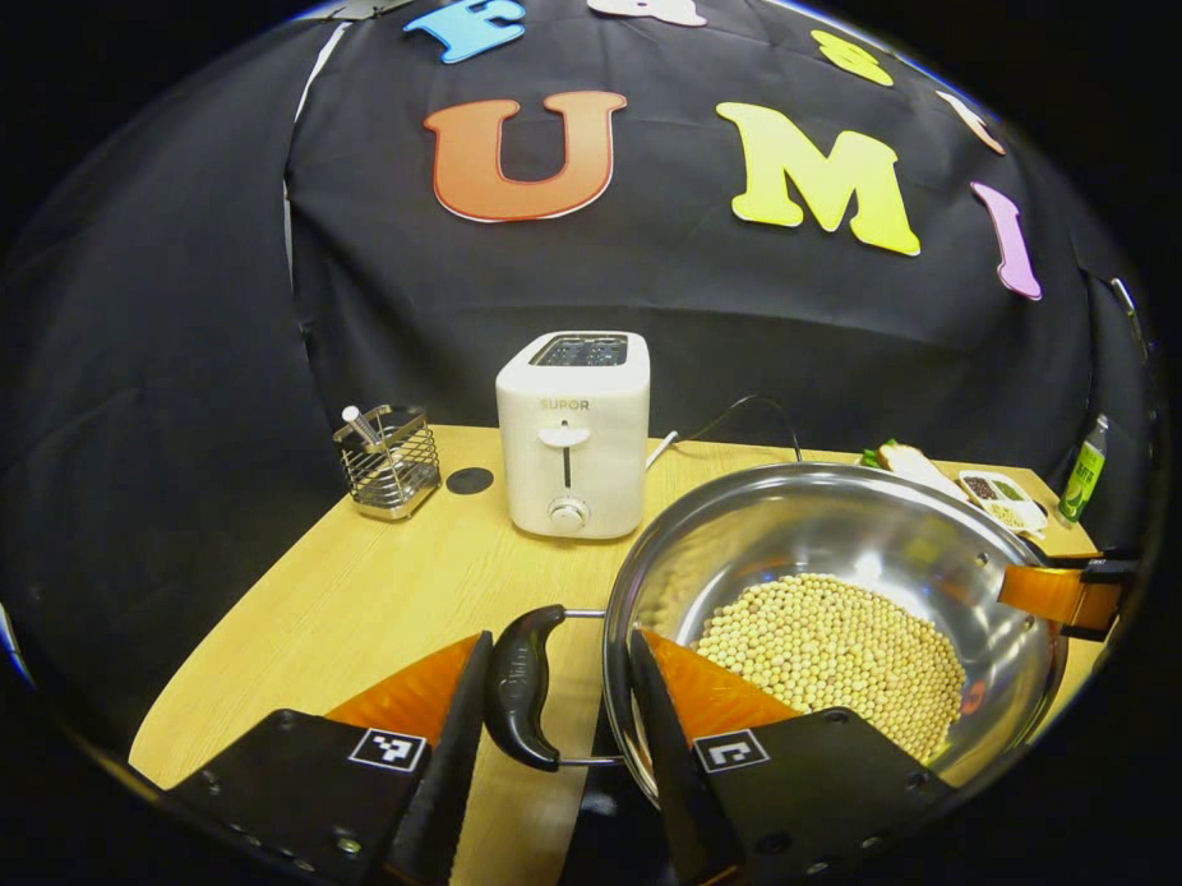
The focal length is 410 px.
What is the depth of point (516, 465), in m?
0.306
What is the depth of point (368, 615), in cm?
24.9
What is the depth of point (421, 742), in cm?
6.6
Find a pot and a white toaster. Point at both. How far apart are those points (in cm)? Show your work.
Pot: pixel (795, 518), depth ~ 23.4 cm
White toaster: pixel (573, 384), depth ~ 26.9 cm
Difference in the image plane ~ 17.5 cm
Depth difference = 26.9 - 23.4 = 3.5 cm
Total distance = sqrt(difference in the image plane**2 + depth difference**2) = sqrt(17.5**2 + 3.5**2) = 17.8 cm
